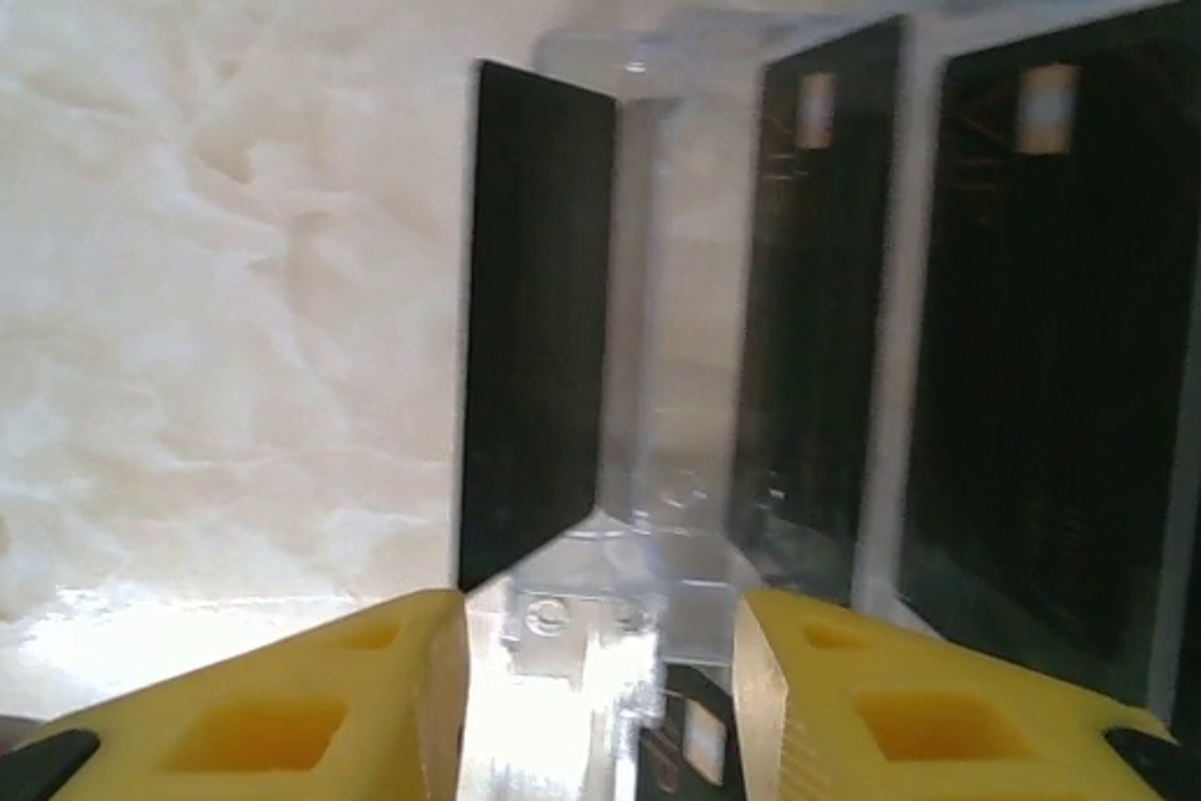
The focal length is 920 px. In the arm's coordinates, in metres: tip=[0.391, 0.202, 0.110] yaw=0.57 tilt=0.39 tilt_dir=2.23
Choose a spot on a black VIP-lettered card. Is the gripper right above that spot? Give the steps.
Black VIP-lettered card: at (691, 783)
Where the gripper would land: (614, 427)
Offset right in the image ≈ 0.013 m
Offset up in the image ≈ -0.049 m
Image right, in the arm's axes = (cos(yaw), sin(yaw)) = (cos(0.57), sin(0.57)) = (0.842, 0.540)
Image up, in the arm's axes = (-sin(yaw), cos(yaw)) = (-0.540, 0.842)
Move = offset right × image right + offset up × image up = 0.013 × (0.842, 0.540) + (-0.049) × (-0.540, 0.842) = (0.037, -0.034) m
Goal = tip + move = (0.391, 0.202) + (0.037, -0.034) = (0.428, 0.168) m
Distance to move = √(0.037² + (-0.034)²) = 0.050 m
Lined up (within 0.02 m)? 0.050 ≥ 0.02, so no
